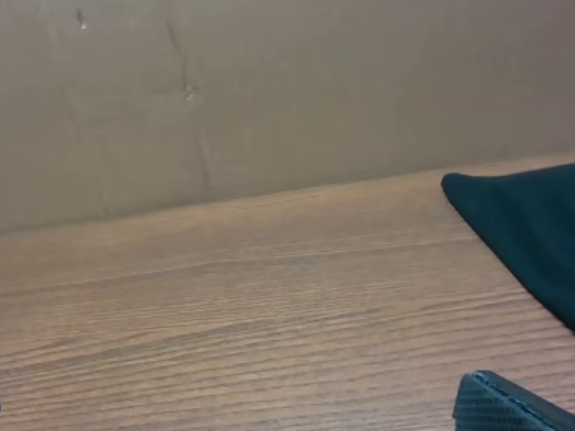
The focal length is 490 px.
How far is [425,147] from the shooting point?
2.111 feet

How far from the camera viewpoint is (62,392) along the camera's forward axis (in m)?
0.361

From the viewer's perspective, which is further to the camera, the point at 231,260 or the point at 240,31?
the point at 240,31

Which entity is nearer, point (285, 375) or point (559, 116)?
point (285, 375)

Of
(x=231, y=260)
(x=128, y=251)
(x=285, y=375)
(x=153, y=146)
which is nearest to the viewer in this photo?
(x=285, y=375)

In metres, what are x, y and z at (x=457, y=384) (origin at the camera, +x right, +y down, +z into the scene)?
(0.107, 0.109, 0.331)

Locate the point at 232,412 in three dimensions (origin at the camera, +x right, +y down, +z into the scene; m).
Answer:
(-0.037, 0.132, 0.329)

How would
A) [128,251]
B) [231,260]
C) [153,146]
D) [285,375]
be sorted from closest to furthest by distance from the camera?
1. [285,375]
2. [231,260]
3. [128,251]
4. [153,146]

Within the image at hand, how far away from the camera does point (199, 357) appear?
0.382 m

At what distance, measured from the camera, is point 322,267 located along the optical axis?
471 mm

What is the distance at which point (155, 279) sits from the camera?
19.41 inches

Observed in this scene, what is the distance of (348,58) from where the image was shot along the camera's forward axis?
588mm

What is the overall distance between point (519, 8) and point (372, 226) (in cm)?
29.7

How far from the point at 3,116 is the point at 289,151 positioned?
0.366 metres

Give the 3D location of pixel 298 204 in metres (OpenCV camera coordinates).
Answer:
(0.011, -0.014, 0.607)

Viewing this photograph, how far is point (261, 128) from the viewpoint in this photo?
24.35 inches

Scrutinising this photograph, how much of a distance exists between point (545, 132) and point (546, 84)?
0.197 feet

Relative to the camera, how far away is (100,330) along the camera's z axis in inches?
16.81

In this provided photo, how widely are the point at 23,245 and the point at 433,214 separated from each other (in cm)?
50.4

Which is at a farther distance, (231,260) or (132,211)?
(132,211)

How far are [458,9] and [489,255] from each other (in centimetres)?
29.0

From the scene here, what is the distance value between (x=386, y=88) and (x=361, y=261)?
0.241m

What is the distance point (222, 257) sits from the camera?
51.7 cm
